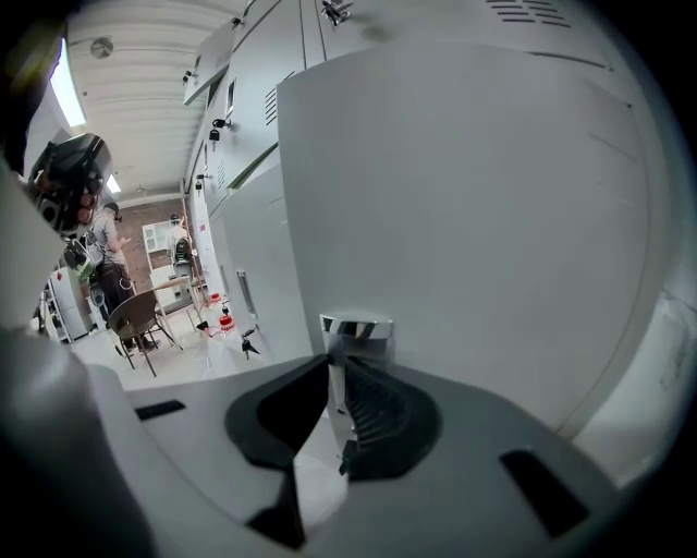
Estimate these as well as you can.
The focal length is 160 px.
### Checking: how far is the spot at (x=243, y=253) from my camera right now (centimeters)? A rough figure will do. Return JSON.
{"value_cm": 28}

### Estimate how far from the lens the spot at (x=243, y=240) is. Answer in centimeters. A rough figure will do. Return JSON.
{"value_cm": 27}

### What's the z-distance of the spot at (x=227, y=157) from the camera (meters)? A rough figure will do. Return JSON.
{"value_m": 0.27}

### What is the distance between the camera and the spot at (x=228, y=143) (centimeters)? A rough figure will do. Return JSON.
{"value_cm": 25}

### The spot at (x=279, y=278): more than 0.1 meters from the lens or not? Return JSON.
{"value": true}

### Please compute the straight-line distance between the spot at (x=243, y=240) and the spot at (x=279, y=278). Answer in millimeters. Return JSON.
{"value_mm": 112}

